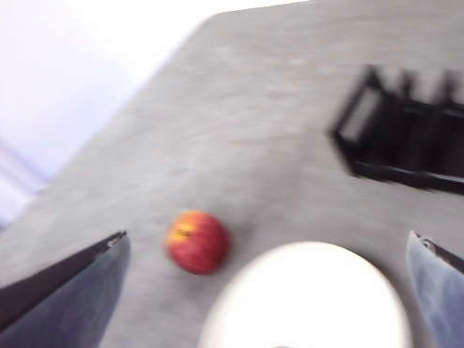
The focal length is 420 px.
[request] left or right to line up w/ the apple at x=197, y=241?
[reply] left
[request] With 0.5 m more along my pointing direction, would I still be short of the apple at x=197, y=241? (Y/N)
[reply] N
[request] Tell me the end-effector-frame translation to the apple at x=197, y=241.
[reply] 0.091 m to the left, 0.186 m down, 0.297 m forward
